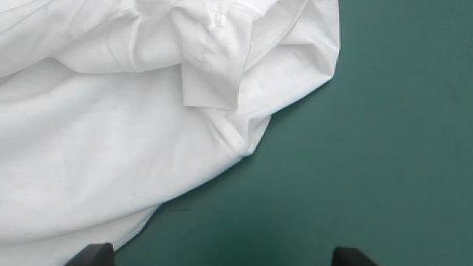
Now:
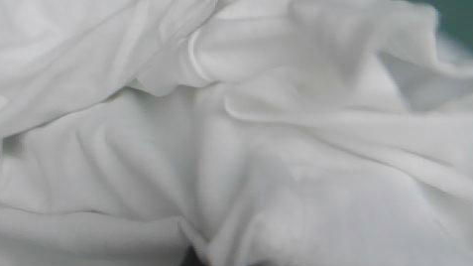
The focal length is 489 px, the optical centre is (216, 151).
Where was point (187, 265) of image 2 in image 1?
on the gripper
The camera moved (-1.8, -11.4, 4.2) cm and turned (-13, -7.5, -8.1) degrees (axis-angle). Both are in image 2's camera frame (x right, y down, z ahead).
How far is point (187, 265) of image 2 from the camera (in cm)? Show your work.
Match in image 1: it moves with the camera, so can't triangulate
Depth by eye ≈ 10.5 cm
